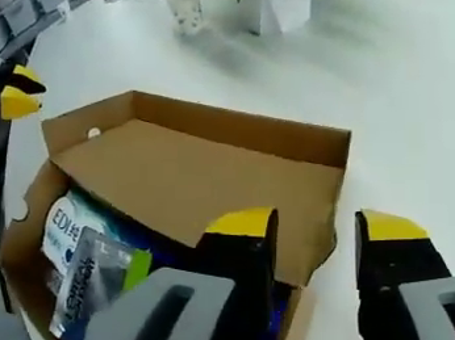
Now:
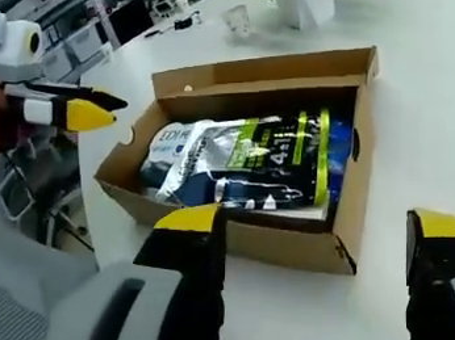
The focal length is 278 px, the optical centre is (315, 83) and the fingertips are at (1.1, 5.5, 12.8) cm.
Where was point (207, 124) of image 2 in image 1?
[97, 226]
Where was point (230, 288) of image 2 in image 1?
out of view
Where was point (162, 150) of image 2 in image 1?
[54, 243]
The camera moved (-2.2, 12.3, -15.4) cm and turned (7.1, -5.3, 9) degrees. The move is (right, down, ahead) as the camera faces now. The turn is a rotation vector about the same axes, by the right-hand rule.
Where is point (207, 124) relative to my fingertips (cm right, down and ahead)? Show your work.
Match in image 1: (97, 226)
Lens distortion: too large to triangulate
Estimated depth ~ 30.9 cm
Right of the camera ~ -12.8 cm
Down from the camera ~ 4.9 cm
Offset = (right, down, depth) - fingertips = (-12.8, 4.9, 30.9) - (1.1, 5.5, 12.8) = (-13.9, -0.6, 18.1) cm
Would the fingertips close on that exact spot? no
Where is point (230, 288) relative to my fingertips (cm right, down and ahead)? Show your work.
Match in image 1: out of view, so can't triangulate
Estimated depth ~ 19.5 cm
Right of the camera ~ -7.7 cm
Down from the camera ~ 18.8 cm
Offset = (right, down, depth) - fingertips = (-7.7, 18.8, 19.5) - (1.1, 5.5, 12.8) = (-8.8, 13.3, 6.7) cm
Would the fingertips close on that exact spot? no
